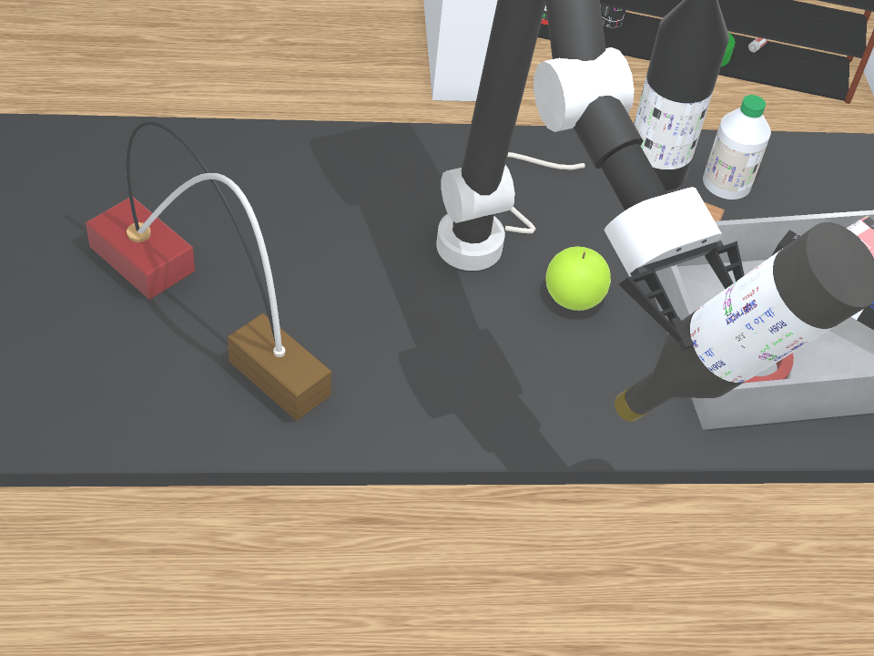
Input: Tell me how far into the scene the bottle at pixel (737, 150) sits, measured from the camera. (Unit: m) Use a full sentence.
Output: Measured from the camera, the bottle at pixel (737, 150) is 1.76 meters away.
Input: If I drew a straight line from the bottle at pixel (737, 150) to the point at (767, 110), how long would it be, in m? Use a full sentence.
Output: The distance of the bottle at pixel (737, 150) from the point at (767, 110) is about 1.68 meters.
Input: Find the distance between the point at (784, 121) and the point at (614, 93). (Unit: m) Use a full sentence.
Output: The 3D distance between the point at (784, 121) and the point at (614, 93) comes to 2.25 meters.
Input: Quick one: the point at (527, 551) nearer the lens than the point at (448, 83)? (Y/N)
Output: Y
